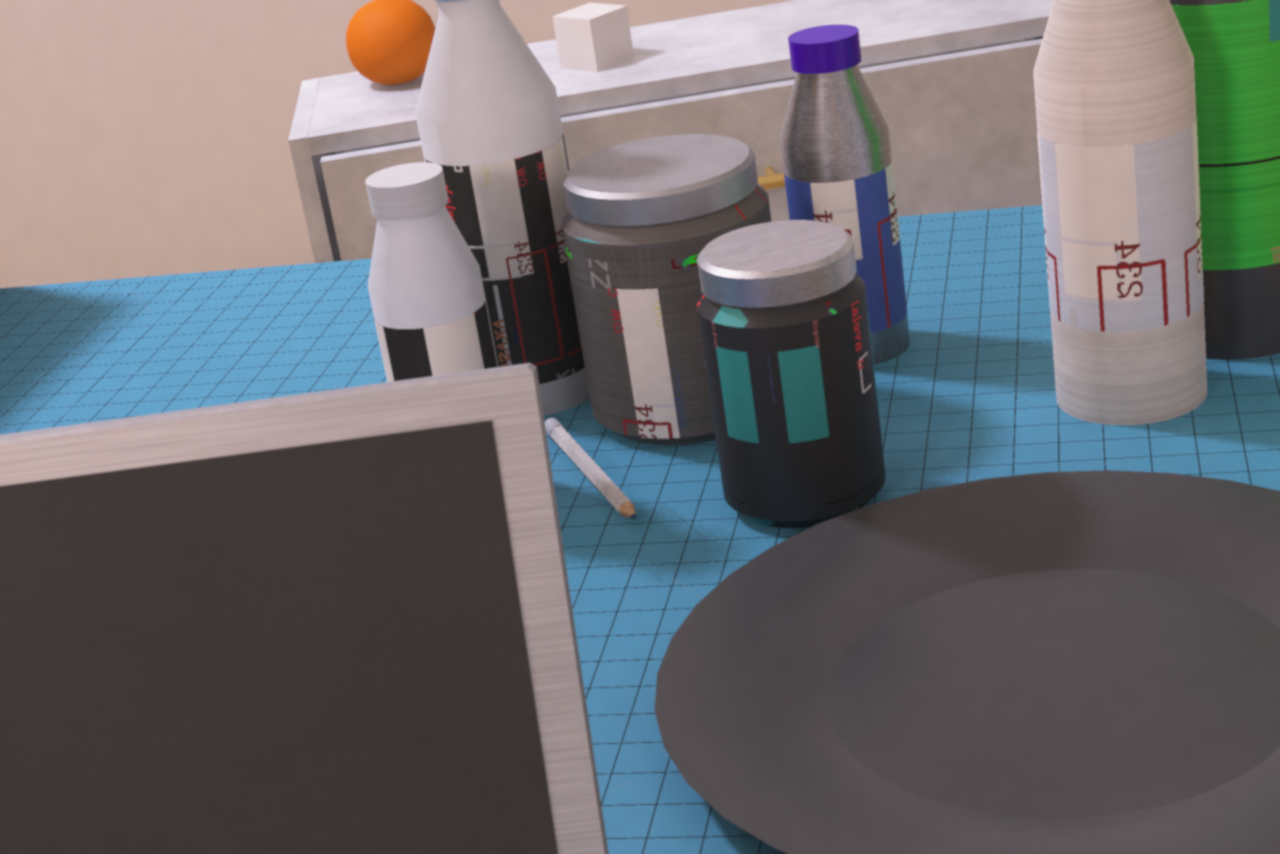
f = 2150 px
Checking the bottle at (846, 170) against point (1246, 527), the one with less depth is point (1246, 527).
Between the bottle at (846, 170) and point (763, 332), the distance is 6.3 in.
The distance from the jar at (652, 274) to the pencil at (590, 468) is 3.2 in.
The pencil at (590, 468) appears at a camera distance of 34.2 in.
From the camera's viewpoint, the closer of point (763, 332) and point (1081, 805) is point (1081, 805).
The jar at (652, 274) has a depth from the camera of 33.7 in.
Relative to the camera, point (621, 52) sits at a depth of 69.4 in.
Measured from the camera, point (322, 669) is 16.3 in away.
